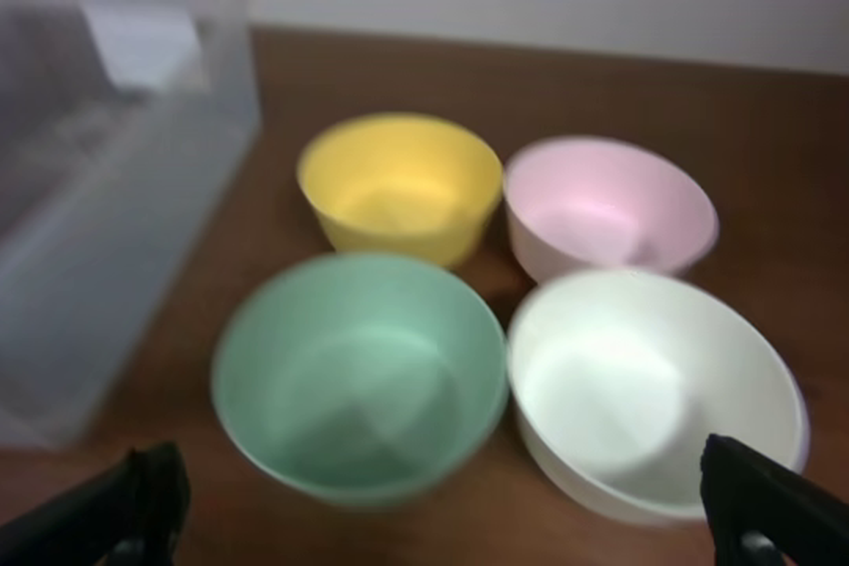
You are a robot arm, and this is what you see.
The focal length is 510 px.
If the robot picked up the teal cup at pixel 362,367, would it need to carry it left or right to reach the pink cup at pixel 610,209?
a: right b: left
Answer: a: right
In comparison with the container at pixel 400,173, is the pink cup at pixel 610,209 positioned left or right in the photo?
a: right b: left
Answer: a: right
To get the pink cup at pixel 610,209 onto the teal cup at pixel 362,367, is the required image direction down or up?
a: down b: up
Answer: a: down
Is the container at pixel 400,173 down or up from the teal cup at pixel 362,367 as it appears in the image?
a: up b: down
Answer: a: up
